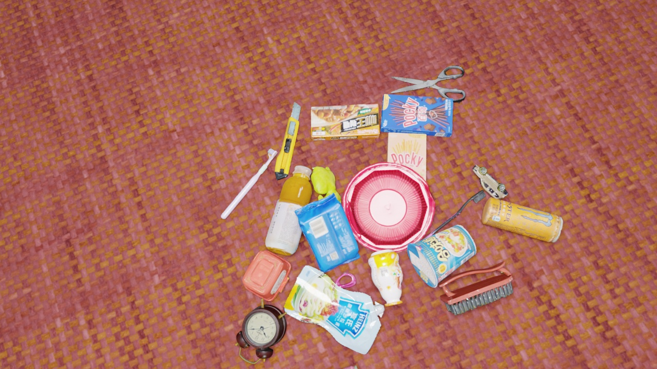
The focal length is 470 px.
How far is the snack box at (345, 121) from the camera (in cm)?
106.2
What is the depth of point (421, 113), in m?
1.04
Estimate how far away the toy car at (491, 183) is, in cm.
99.6
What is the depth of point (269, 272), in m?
0.91
